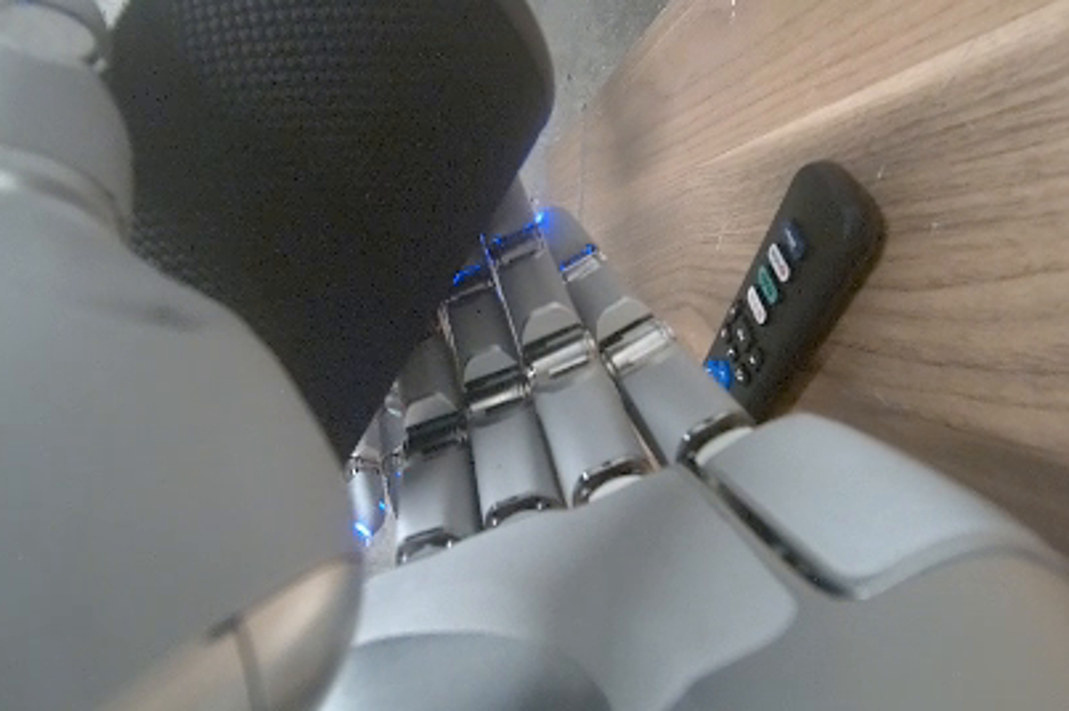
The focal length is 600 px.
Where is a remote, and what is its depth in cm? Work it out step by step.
Location: (820, 242)
Edge pixels: (751, 268), (838, 312)
Apparent size = √((838 − 751)² + (312 − 268)²) = 97 px
Physical size ≈ 3.5 cm
Depth = focal length × physical size ÷ apparent size = 600 × 3.5 ÷ 97 = 21.6 cm
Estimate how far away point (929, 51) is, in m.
0.176
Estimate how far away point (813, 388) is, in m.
0.226
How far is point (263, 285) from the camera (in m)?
0.091
